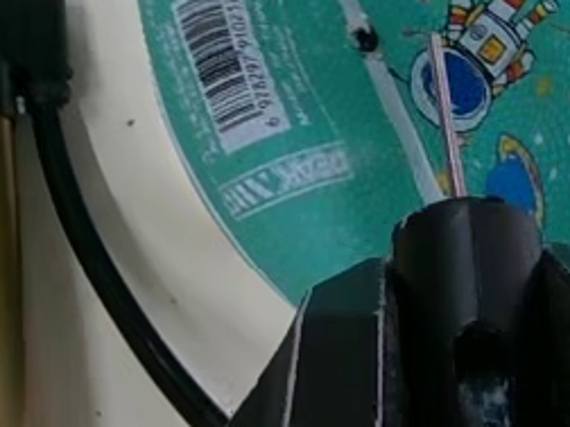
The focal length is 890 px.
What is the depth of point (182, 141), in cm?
18.4
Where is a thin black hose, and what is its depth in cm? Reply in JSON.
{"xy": [168, 373], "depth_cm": 21.5}
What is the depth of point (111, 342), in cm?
23.2
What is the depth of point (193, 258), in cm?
24.6
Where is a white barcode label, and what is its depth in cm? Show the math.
Position in the image: (245, 107)
Opposite edges: (197, 77), (261, 55)
Size in the image = √((261 − 197)² + (77 − 55)²) = 68 px
True size ≈ 1.4 cm
Depth = focal length × true size / size in the image = 890 × 1.4 / 68 = 18.3 cm
